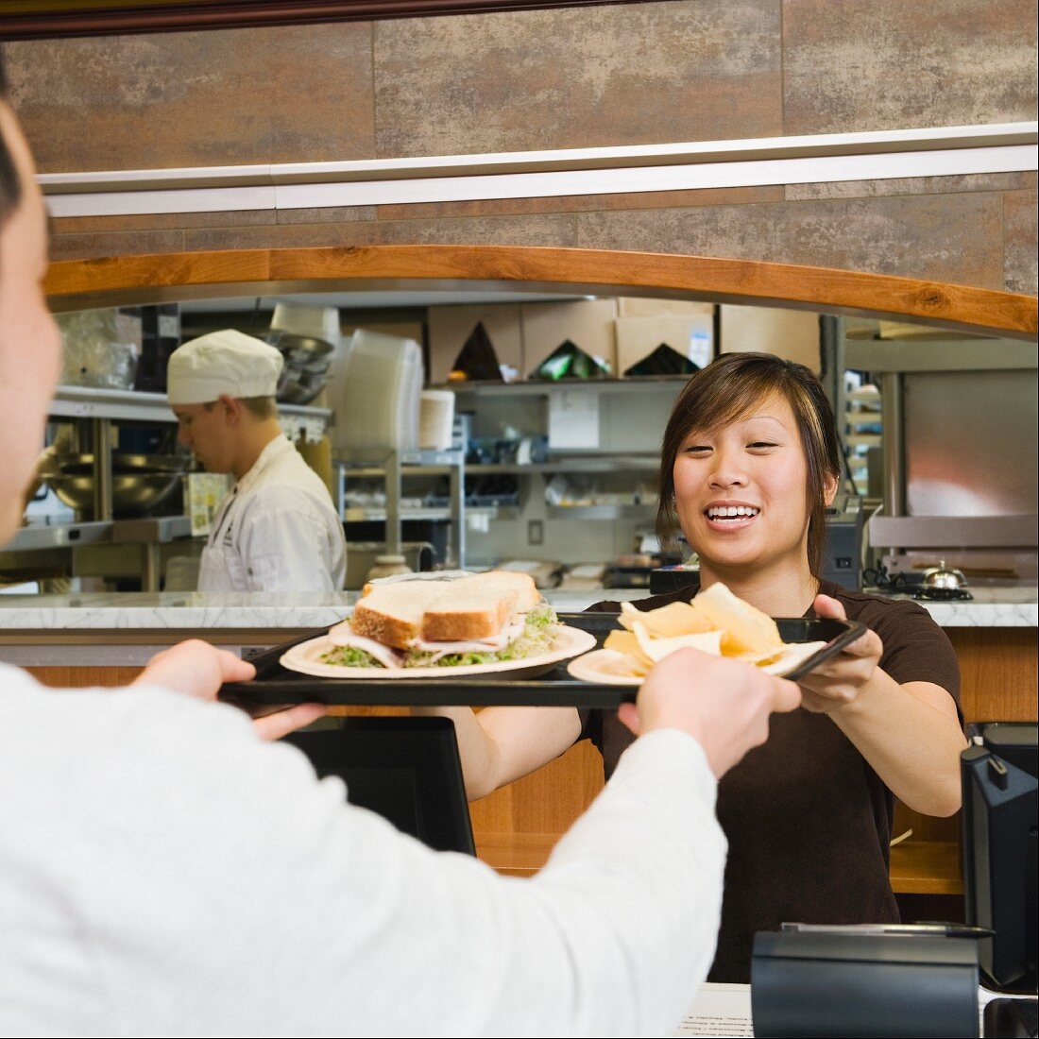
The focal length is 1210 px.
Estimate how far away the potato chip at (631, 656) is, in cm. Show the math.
Endpoints: (610, 632), (649, 672)
Real size ≈ 5.5 cm
Size in pixels = √((649 − 610)² + (672 − 632)²) = 56 px
Distance = focal length × real size ÷ size in pixels = 1210 × 5.5 ÷ 56 = 118.8 cm
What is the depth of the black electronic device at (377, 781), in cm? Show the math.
Endpoints: (287, 742), (457, 742)
Real size ≈ 16.1 cm
Size in pixels = 457 − 287 = 170 px
Distance = focal length × real size ÷ size in pixels = 1210 × 16.1 ÷ 170 = 114.6 cm
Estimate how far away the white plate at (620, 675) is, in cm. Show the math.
Endpoints: (566, 667), (808, 659)
Real size ≈ 23.4 cm
Size in pixels = √((808 − 566)² + (667 − 659)²) = 242 px
Distance = focal length × real size ÷ size in pixels = 1210 × 23.4 ÷ 242 = 117.0 cm
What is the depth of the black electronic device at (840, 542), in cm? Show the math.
Endpoints: (846, 493), (839, 587)
Real size ≈ 23.9 cm
Size in pixels = √((846 − 839)² + (587 − 493)²) = 94 px
Distance = focal length × real size ÷ size in pixels = 1210 × 23.9 ÷ 94 = 307.6 cm
